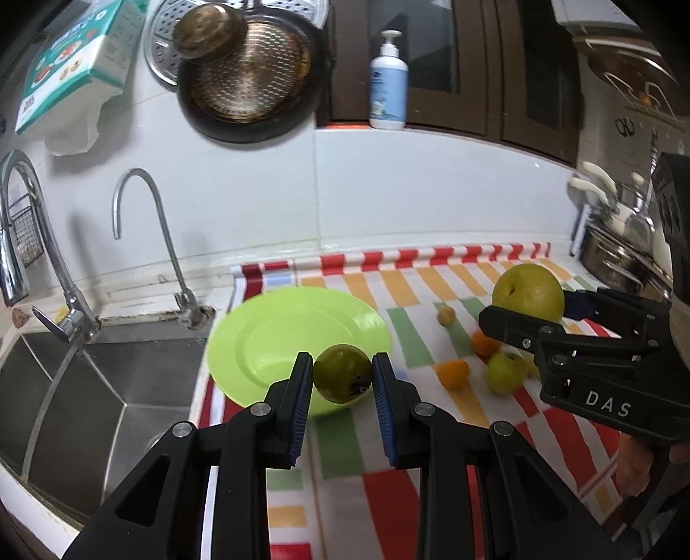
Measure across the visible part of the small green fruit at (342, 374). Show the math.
Physical span ≈ 2.9 cm
Edge pixels: (342, 343), (342, 404)
Apparent span = 404 − 343 = 61 px
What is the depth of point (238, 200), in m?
0.384
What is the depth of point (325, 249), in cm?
45.8
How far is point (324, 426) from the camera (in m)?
0.231
